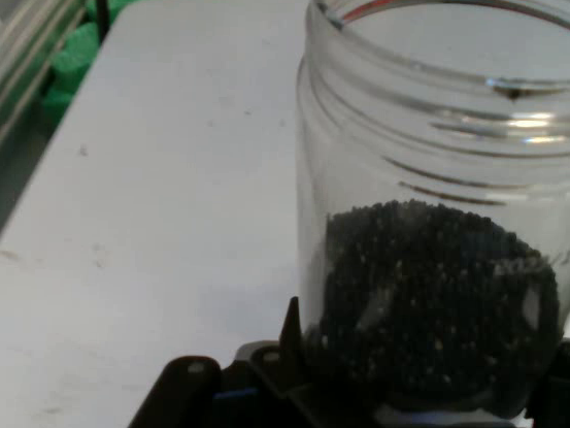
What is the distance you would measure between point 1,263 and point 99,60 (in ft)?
0.989

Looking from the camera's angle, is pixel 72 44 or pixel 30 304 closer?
pixel 30 304

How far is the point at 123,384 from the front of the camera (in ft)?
1.333

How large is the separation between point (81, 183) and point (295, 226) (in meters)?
0.210

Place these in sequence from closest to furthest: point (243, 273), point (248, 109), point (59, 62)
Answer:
point (243, 273)
point (248, 109)
point (59, 62)

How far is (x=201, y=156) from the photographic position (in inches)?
22.08

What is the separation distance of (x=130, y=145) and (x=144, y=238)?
129mm

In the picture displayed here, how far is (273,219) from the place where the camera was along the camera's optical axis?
489 millimetres

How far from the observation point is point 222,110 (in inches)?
23.83

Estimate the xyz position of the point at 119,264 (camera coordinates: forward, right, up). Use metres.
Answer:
(0.482, -0.128, -0.039)

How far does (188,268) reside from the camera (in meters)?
0.468

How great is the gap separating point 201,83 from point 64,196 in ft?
0.618

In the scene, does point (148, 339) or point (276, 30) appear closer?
point (148, 339)

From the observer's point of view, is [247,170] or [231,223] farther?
[247,170]

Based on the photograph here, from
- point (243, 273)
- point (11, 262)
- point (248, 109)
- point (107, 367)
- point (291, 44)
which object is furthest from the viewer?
point (291, 44)

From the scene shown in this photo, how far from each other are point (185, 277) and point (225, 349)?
0.074 m

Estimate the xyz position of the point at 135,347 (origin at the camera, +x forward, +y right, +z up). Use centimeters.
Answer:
(42.6, -10.2, -9.1)

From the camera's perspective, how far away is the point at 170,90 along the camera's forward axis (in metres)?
0.645

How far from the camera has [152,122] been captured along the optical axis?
0.611 meters

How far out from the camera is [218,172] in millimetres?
541

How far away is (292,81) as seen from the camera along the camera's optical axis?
2.036 feet

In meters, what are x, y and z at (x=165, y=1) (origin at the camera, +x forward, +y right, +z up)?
(0.792, -0.151, 0.268)

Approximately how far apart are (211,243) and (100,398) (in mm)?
139
